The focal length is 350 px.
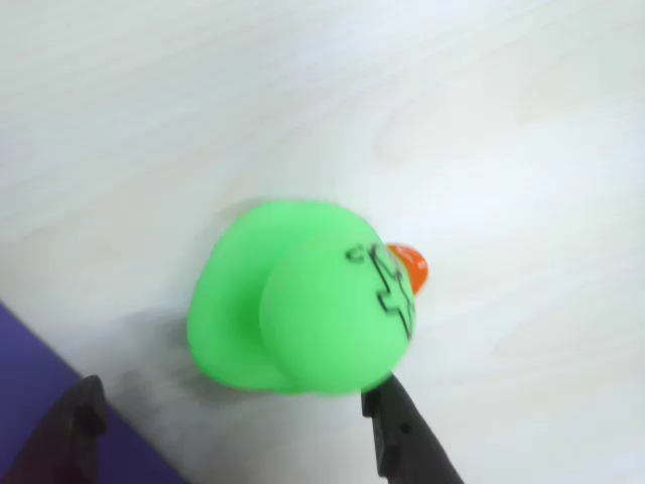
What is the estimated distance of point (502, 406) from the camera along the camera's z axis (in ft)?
0.440

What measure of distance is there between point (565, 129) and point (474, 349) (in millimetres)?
98

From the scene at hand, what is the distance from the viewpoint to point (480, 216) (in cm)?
13.9

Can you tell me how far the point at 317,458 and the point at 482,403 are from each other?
65mm

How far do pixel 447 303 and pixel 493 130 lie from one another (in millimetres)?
72

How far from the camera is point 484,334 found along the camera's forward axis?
5.33 inches

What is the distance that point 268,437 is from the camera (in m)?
0.130

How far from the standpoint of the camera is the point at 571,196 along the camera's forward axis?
14.2 centimetres

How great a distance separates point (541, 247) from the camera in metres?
0.139

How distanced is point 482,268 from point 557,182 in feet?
0.158

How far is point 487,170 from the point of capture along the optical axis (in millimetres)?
140

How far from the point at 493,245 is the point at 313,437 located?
10.1 cm

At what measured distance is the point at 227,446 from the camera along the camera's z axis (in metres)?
0.129

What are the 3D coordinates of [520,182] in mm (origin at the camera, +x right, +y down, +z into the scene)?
(91, -33, 141)

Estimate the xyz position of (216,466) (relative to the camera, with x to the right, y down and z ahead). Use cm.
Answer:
(-2.9, 7.4, 12.9)

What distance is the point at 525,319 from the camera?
0.450 feet

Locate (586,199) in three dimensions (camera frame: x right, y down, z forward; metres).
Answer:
(0.119, -0.027, 0.142)

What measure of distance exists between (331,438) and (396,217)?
88mm
